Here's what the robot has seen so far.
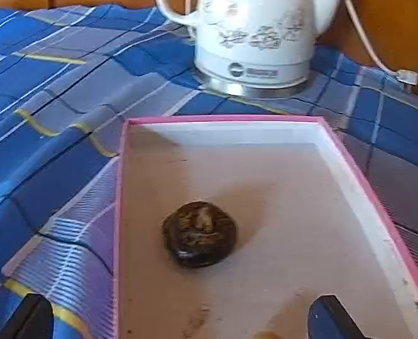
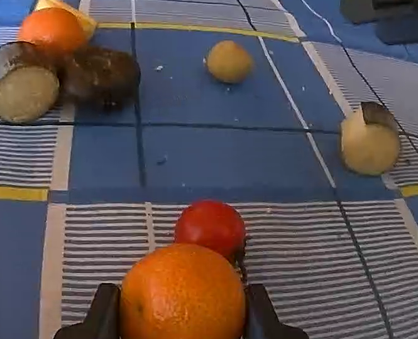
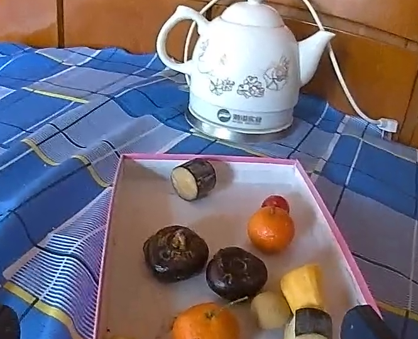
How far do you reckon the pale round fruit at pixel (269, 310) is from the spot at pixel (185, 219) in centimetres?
13.3

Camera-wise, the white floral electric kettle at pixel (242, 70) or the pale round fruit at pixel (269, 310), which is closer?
pale round fruit

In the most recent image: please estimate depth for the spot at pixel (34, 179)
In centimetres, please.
37.6

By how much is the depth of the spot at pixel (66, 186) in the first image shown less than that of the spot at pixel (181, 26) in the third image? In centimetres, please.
40.6

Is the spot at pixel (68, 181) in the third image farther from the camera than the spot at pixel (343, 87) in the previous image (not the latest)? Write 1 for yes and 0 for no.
1

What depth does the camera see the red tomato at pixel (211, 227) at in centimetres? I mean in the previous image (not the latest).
13.3

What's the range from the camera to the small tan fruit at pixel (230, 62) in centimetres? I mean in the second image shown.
22.3

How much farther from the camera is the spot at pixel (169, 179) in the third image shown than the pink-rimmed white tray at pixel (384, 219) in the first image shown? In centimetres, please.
13.6

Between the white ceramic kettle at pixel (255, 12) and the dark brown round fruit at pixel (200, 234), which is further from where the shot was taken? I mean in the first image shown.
white ceramic kettle

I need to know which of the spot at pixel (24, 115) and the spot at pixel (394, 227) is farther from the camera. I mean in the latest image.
spot at pixel (24, 115)

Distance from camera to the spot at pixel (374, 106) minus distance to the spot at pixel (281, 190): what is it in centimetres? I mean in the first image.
14.3

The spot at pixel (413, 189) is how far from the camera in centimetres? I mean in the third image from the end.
33.7

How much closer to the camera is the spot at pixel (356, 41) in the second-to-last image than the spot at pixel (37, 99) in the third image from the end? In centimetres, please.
7.3

